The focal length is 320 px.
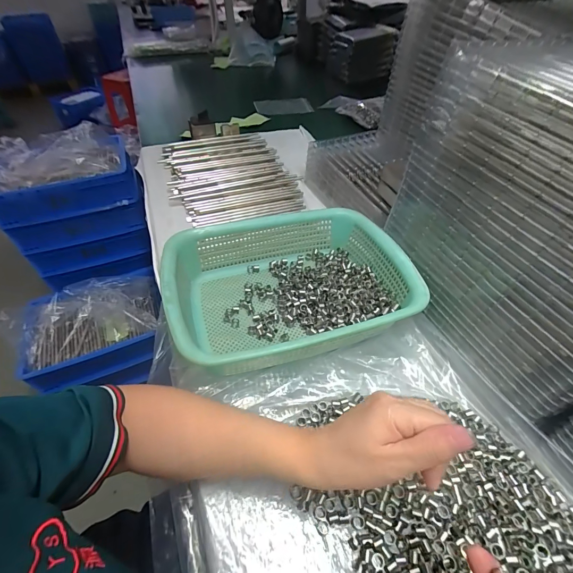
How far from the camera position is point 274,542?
26.6cm

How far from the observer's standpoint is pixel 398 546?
262 mm

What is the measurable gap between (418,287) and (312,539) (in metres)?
0.275

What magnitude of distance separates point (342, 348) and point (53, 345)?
891 mm

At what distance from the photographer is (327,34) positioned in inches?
46.60

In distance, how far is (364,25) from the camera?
1137 millimetres

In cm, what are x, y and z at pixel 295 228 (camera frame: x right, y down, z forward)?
(1.3, -8.9, 48.3)

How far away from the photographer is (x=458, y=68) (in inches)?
11.80

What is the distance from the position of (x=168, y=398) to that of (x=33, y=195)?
3.094 ft

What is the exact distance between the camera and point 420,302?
36.1 centimetres

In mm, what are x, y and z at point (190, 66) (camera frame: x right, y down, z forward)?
(-409, -933, 1337)

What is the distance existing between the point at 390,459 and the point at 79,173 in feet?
3.611

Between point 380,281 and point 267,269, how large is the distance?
0.552 feet

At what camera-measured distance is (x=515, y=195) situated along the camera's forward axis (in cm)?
27.1

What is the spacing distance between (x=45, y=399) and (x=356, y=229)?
0.414 meters

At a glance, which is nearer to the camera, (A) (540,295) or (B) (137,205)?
(A) (540,295)

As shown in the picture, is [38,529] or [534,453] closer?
[38,529]

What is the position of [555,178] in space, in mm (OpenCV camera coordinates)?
(206, -82, 241)

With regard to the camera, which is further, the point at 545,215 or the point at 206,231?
the point at 206,231

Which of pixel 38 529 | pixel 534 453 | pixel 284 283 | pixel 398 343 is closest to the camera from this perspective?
pixel 38 529

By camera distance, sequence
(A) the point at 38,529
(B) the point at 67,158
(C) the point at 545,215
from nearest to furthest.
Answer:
(A) the point at 38,529, (C) the point at 545,215, (B) the point at 67,158

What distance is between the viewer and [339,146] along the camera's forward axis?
0.641 meters

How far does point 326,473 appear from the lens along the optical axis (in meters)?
0.227
